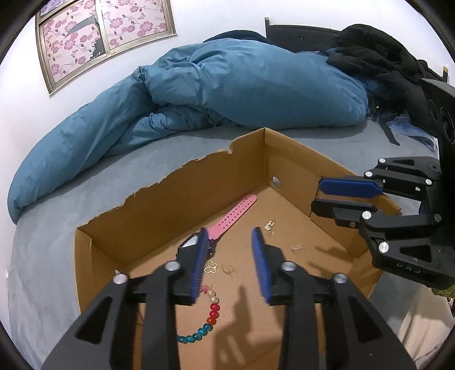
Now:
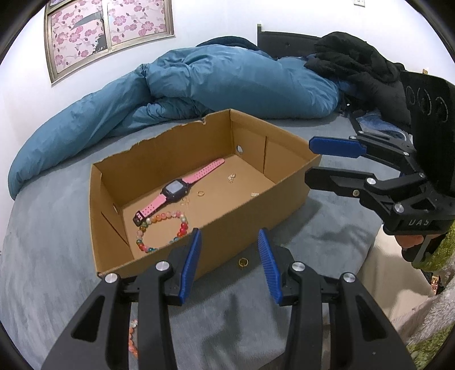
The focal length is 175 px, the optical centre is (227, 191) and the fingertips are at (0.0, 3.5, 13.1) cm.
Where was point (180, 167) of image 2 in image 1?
[198, 213]
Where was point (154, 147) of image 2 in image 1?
[159, 195]
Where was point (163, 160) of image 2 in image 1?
[174, 209]
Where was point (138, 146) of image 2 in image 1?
[135, 198]
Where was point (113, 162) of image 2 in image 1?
[104, 222]
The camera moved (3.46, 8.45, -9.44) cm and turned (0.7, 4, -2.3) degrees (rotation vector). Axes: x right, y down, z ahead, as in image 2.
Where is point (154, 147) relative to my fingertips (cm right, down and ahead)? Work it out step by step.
Match in image 1: (159, 195)
Lens distortion: too large to triangulate
Depth by eye ≈ 29.2 cm
Right of the camera ≈ -13.3 cm
Down from the camera ≈ -8.1 cm
Offset = (right, down, depth) - fingertips = (-13.3, -8.1, 29.2) - (0.0, 3.5, 13.1) = (-13.3, -11.6, 16.1) cm
Between the fingers? no
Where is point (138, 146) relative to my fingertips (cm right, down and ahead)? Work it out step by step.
Match in image 1: (135, 198)
Lens distortion: too large to triangulate
Depth by eye ≈ 27.1 cm
Right of the camera ≈ -15.5 cm
Down from the camera ≈ -8.0 cm
Offset = (right, down, depth) - fingertips = (-15.5, -8.0, 27.1) - (0.0, 3.5, 13.1) = (-15.5, -11.5, 14.0) cm
Between the fingers? no
